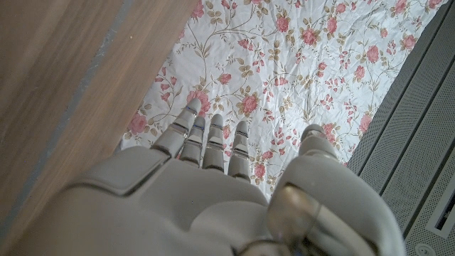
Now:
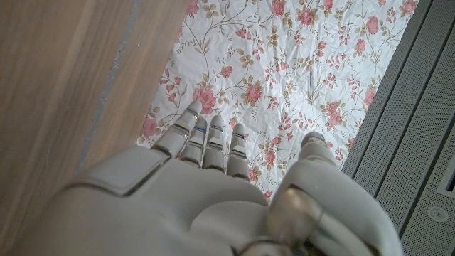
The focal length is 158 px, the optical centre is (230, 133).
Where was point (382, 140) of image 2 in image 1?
[375, 168]
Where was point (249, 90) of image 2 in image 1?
[245, 100]
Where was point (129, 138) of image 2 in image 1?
[113, 132]
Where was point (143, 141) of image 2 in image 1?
[130, 137]
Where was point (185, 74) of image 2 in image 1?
[182, 75]
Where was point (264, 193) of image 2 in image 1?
hidden
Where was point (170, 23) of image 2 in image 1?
[171, 23]
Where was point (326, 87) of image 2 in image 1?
[323, 107]
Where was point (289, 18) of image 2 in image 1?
[292, 35]
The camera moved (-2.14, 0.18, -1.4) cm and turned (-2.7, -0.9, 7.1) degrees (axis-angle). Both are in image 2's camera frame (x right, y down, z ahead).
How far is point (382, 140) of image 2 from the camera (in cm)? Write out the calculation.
Match in image 1: (375, 168)
Lens distortion: small
With the camera's turn undone = (375, 168) rotated by (2.7, 0.9, -7.1) degrees = (381, 142)
Parallax in y = 142 - 140 = 2 px, too small to triangulate
Estimated depth ≈ 125.1 cm
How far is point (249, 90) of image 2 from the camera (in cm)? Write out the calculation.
Match in image 1: (245, 100)
Lens distortion: small
With the camera's turn undone = (245, 100) rotated by (2.7, 0.9, -7.1) degrees = (243, 90)
Parallax in x = 243 - 249 = -6 px, too small to triangulate
Estimated depth ≈ 56.8 cm
